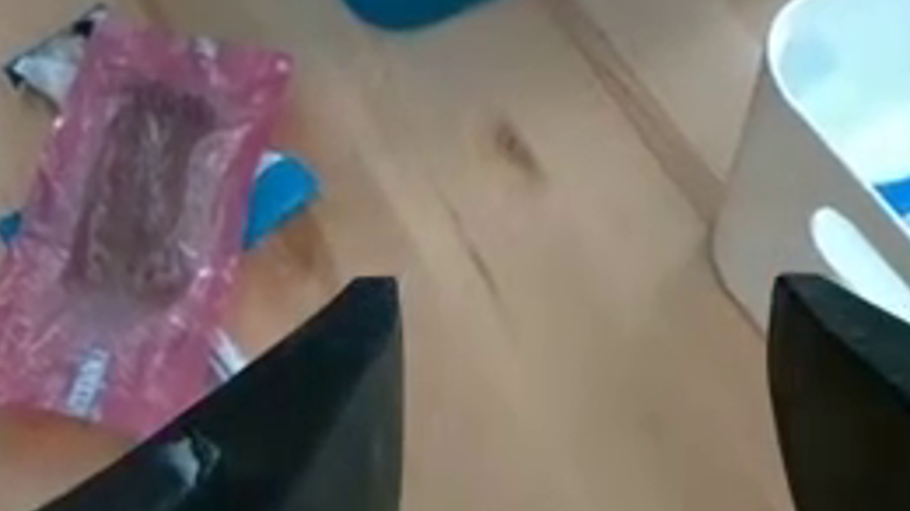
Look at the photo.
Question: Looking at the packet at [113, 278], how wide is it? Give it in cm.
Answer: roughly 5.2 centimeters

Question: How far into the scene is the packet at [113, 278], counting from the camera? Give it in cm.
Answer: roughly 27.2 centimeters

